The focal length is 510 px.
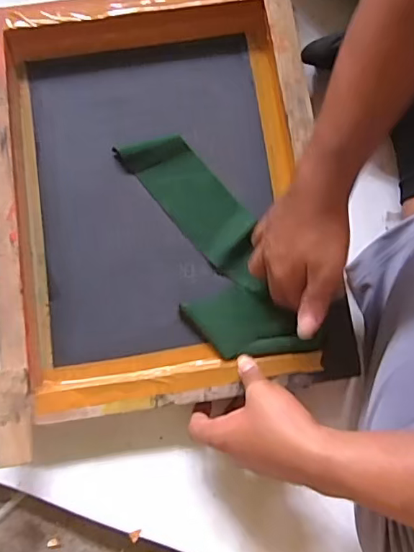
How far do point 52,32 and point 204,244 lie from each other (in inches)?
11.77

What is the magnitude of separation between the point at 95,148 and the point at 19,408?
286 millimetres

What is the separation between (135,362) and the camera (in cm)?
55.9

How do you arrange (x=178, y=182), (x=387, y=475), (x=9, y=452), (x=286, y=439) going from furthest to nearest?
1. (x=178, y=182)
2. (x=9, y=452)
3. (x=286, y=439)
4. (x=387, y=475)

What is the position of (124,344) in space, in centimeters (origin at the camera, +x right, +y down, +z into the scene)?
(-9.0, 7.4, 56.2)

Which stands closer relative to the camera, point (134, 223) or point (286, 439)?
point (286, 439)

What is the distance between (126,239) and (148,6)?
267mm

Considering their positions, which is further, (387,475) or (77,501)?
(77,501)

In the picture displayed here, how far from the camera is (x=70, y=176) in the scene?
0.568 m

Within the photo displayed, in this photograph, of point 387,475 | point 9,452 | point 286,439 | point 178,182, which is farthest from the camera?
point 178,182

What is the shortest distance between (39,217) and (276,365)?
29.9cm

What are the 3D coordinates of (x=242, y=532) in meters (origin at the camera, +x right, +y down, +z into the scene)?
(0.035, 0.255, 0.532)

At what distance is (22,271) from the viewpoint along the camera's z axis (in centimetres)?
53.9

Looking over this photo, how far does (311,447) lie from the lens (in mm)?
415

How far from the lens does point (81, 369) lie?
552mm

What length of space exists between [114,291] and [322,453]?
0.911 ft

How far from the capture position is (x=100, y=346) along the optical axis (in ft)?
1.835

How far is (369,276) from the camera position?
54.4 cm

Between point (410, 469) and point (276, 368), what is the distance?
171mm

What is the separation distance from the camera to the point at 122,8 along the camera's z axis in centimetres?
55.8

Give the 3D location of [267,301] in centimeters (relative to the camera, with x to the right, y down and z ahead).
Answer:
(6.5, 2.7, 55.2)

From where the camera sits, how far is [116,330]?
0.563 m

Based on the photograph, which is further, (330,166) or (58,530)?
(58,530)
